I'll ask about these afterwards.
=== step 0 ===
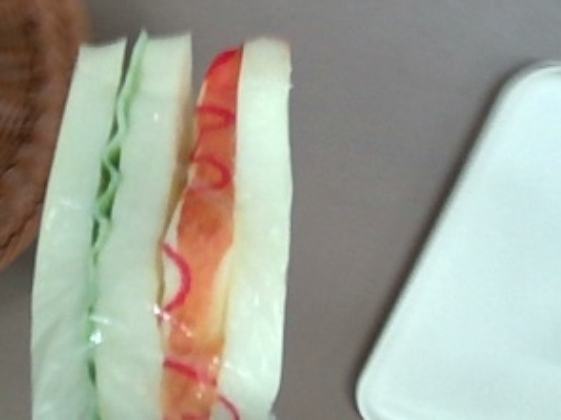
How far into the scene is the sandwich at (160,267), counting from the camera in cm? 12.3 cm
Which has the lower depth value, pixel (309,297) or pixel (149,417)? pixel (149,417)
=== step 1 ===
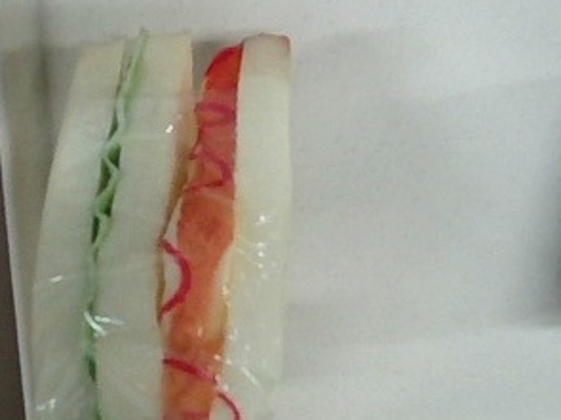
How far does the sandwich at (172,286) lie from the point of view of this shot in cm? 12.5 cm
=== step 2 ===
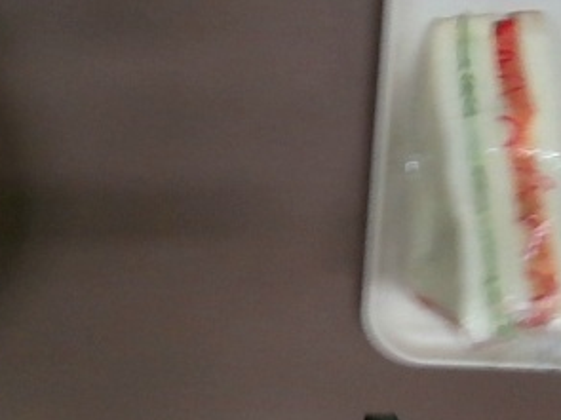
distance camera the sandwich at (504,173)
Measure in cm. 31.9 cm
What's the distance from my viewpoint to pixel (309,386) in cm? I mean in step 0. 50.4 cm
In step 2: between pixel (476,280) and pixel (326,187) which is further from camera pixel (326,187)
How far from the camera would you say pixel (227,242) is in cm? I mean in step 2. 39.6 cm
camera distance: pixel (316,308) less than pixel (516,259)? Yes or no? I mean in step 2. no
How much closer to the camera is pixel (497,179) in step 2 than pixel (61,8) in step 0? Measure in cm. 5.5 cm
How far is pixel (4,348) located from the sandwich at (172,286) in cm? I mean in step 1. 13.8 cm
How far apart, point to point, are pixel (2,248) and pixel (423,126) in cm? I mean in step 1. 13.4 cm
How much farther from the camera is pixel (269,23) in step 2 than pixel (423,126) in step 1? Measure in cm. 12.9 cm
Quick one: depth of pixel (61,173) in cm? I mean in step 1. 13.8 cm
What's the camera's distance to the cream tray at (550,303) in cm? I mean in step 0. 49.1 cm
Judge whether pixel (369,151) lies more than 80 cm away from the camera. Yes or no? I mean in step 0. no
